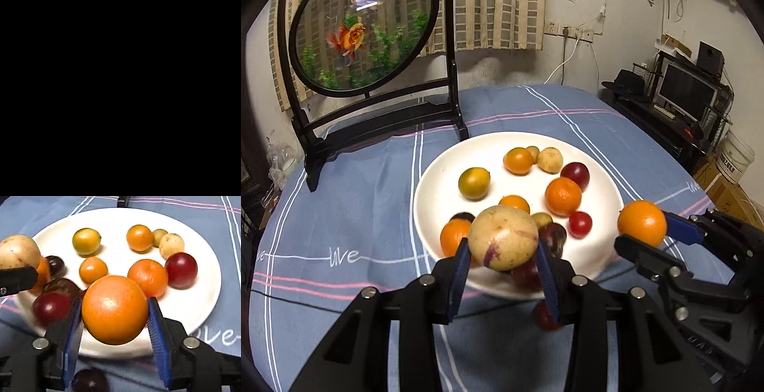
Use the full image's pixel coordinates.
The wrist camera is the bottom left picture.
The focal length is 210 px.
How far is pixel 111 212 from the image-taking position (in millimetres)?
330

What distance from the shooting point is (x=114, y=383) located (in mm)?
182

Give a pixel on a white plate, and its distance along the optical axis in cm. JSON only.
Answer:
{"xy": [205, 294], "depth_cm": 22.4}

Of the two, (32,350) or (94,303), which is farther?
(94,303)

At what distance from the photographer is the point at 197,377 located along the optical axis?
0.211 feet

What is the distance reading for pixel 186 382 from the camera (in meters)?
0.07

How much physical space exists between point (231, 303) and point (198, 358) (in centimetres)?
18.8

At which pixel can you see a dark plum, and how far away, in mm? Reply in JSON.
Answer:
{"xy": [90, 383], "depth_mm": 165}

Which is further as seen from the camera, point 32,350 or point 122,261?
point 122,261

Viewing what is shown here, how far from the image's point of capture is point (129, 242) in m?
0.29

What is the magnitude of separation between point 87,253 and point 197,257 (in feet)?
0.50

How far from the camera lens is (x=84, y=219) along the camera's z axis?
0.33m

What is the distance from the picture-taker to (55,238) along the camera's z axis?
30.5 cm

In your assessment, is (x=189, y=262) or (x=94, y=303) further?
(x=189, y=262)

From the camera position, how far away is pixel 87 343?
201 millimetres

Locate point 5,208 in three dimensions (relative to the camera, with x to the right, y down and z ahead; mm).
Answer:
(-284, -194, 425)

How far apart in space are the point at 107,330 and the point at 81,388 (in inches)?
3.70

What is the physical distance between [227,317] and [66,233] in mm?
260

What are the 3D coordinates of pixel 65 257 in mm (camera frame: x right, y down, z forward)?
(-80, -51, 294)
